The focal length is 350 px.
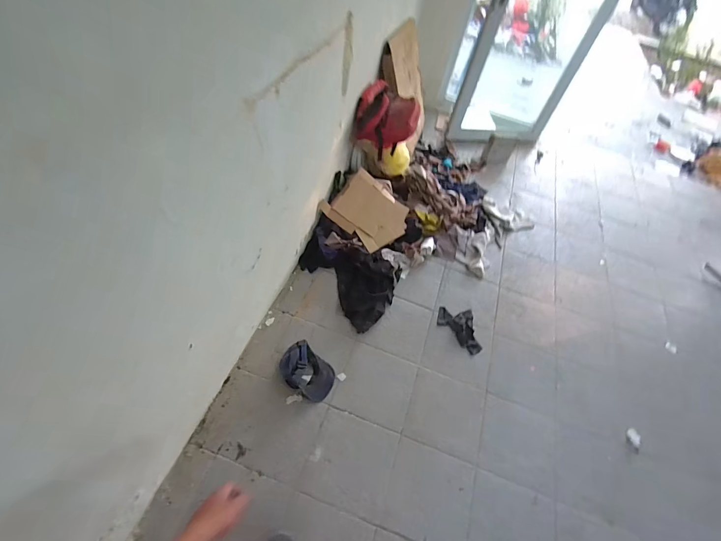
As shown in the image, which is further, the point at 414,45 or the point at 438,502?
the point at 414,45

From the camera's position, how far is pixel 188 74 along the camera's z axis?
0.699 meters

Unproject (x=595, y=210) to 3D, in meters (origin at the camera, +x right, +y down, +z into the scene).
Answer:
(1.445, -0.367, 2.137)

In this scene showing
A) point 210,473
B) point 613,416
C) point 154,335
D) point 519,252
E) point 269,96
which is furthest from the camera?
point 519,252

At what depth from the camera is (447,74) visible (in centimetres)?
238.8

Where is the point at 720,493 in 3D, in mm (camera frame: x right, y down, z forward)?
(1270, 787, 1229)

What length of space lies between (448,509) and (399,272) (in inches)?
37.25

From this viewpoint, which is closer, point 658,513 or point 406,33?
point 658,513

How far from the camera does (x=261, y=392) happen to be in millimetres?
1310

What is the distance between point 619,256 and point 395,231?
4.112 feet

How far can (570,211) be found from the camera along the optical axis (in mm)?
2124

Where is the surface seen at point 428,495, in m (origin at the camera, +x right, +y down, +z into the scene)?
(0.231, 0.760, 1.179)

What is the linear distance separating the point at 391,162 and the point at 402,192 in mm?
181

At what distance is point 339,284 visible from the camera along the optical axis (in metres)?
1.639

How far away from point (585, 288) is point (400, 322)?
97.5cm

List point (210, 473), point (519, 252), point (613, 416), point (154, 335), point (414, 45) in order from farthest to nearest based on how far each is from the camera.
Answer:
point (414, 45) > point (519, 252) > point (613, 416) > point (210, 473) > point (154, 335)

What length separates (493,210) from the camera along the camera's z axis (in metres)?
1.987

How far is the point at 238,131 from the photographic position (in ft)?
2.816

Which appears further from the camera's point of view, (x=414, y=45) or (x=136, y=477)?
(x=414, y=45)

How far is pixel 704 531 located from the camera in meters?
1.166

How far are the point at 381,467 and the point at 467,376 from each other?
50.4 cm

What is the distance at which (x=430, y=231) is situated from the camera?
183.4 cm

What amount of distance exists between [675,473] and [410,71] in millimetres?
2240
